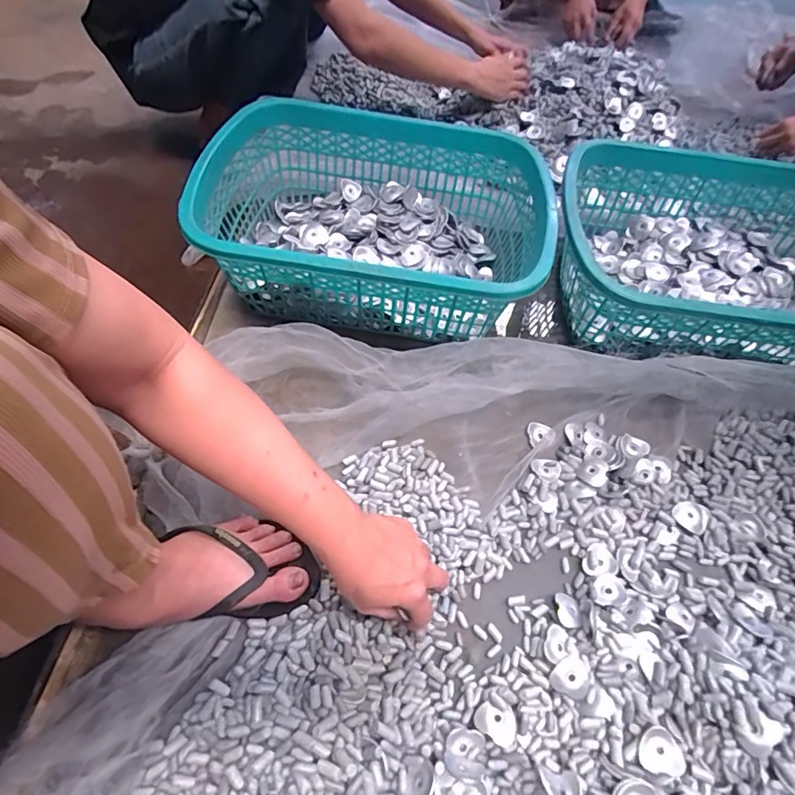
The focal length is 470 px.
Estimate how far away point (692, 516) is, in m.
0.547
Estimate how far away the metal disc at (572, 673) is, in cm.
44.9
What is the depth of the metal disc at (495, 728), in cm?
42.8
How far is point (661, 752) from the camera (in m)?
0.407
